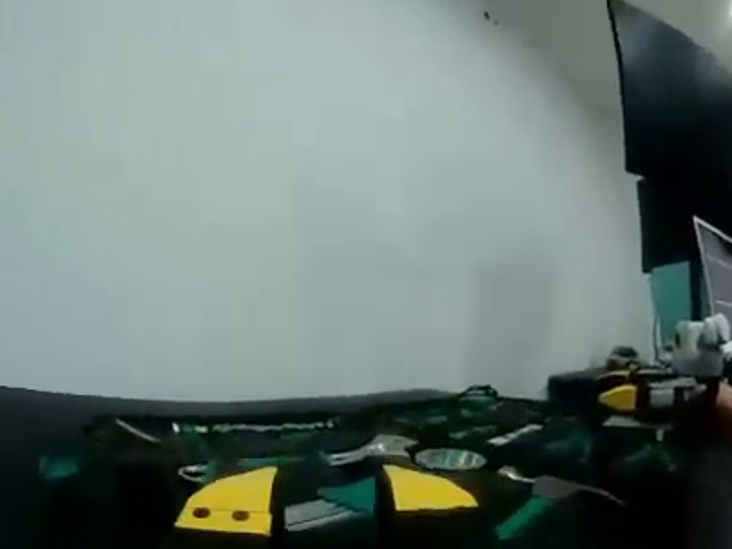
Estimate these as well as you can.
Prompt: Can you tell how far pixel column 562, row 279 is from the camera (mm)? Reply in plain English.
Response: Seen from the camera, pixel column 562, row 279 lies at a depth of 1394 mm.

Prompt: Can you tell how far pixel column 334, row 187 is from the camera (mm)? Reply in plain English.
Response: Seen from the camera, pixel column 334, row 187 lies at a depth of 776 mm.

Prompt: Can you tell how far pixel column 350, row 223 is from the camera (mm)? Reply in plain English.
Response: Seen from the camera, pixel column 350, row 223 lies at a depth of 793 mm.

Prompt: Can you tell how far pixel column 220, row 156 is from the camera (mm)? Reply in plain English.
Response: Seen from the camera, pixel column 220, row 156 lies at a depth of 630 mm.

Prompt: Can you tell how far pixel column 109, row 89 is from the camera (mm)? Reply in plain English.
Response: Seen from the camera, pixel column 109, row 89 lies at a depth of 502 mm.

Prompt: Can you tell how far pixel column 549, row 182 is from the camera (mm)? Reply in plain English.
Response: Seen from the camera, pixel column 549, row 182 lies at a depth of 1401 mm.

